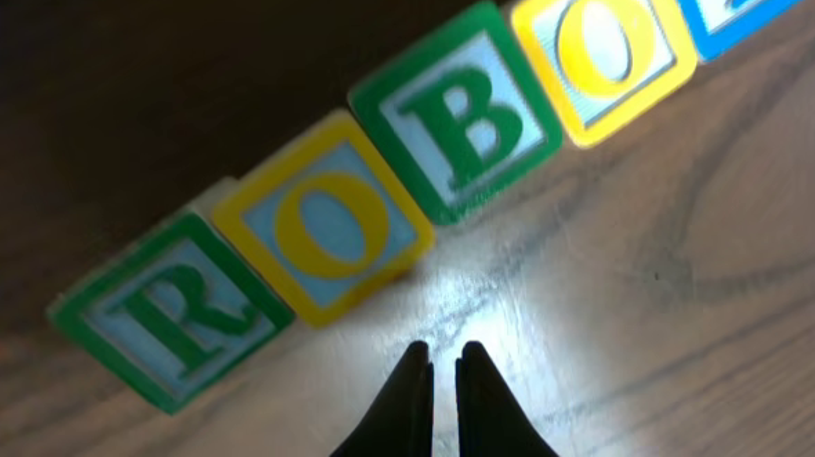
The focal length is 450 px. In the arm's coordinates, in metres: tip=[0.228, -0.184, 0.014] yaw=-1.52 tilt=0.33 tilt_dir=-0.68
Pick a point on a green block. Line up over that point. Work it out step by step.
Green block: pixel (176, 312)
Spot straight below the gripper: (415, 315)
Error right in the picture ≈ -0.047 m
Error up in the picture ≈ 0.019 m
Picture right, in the arm's axes = (cos(yaw), sin(yaw)) = (cos(-1.52), sin(-1.52)) = (0.051, -0.999)
Picture up, in the arm's axes = (-sin(yaw), cos(yaw)) = (0.999, 0.051)
Move = error right * picture right + error up * picture up = -0.047 * (0.051, -0.999) + 0.019 * (0.999, 0.051) = (0.017, 0.048) m
Goal = tip + move = (0.228, -0.184) + (0.017, 0.048) = (0.245, -0.136) m
Length of the move = sqrt(0.017^2 + 0.048^2) = 0.051 m
Already lined up (within 0.02 m)? 0.051 >= 0.02, so no
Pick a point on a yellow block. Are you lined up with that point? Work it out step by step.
Yellow block: pixel (365, 221)
Spot straight below the gripper: (415, 315)
Error right in the picture ≈ -0.014 m
Error up in the picture ≈ 0.034 m
Picture right, in the arm's axes = (cos(yaw), sin(yaw)) = (cos(-1.52), sin(-1.52)) = (0.051, -0.999)
Picture up, in the arm's axes = (-sin(yaw), cos(yaw)) = (0.999, 0.051)
Move = error right * picture right + error up * picture up = -0.014 * (0.051, -0.999) + 0.034 * (0.999, 0.051) = (0.033, 0.016) m
Goal = tip + move = (0.228, -0.184) + (0.033, 0.016) = (0.261, -0.168) m
Length of the move = sqrt(0.033^2 + 0.016^2) = 0.037 m
Lined up (within 0.02 m)? 0.037 >= 0.02, so no
